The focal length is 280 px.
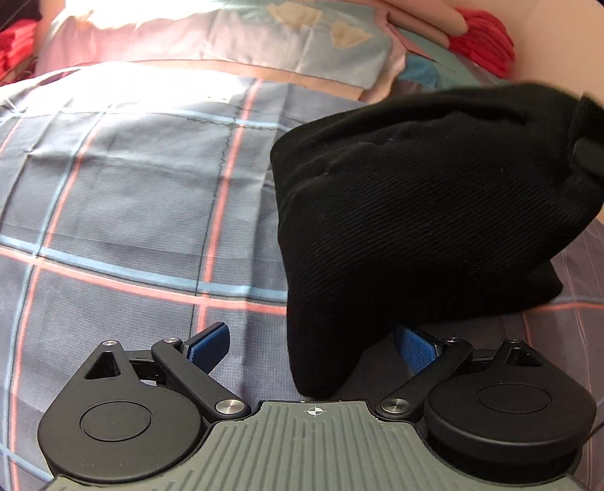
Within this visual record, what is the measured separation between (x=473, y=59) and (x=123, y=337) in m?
1.41

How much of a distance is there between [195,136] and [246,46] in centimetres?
51.3

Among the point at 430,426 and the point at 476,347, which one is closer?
the point at 430,426

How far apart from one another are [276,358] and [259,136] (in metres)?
0.19

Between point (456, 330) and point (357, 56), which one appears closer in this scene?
point (456, 330)

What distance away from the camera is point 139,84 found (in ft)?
0.79

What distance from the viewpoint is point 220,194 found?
21.5 centimetres

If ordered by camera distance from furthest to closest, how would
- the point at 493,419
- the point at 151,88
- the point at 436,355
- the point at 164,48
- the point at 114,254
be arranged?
the point at 164,48 > the point at 151,88 > the point at 114,254 > the point at 436,355 > the point at 493,419

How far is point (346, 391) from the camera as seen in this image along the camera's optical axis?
0.17m

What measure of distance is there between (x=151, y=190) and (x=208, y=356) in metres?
0.15

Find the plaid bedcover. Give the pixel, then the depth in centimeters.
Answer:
(132, 196), 19.1 centimeters

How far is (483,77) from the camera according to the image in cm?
75.1

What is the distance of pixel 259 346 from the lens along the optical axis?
17.4 centimetres

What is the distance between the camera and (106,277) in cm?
16.1

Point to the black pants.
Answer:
(415, 227)

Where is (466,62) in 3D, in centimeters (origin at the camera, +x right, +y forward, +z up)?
(60.1, 78.3, 76.0)

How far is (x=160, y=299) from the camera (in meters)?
0.17

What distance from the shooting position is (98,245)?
167 mm

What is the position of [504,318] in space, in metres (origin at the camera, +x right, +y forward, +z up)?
(0.195, 0.233, -0.063)
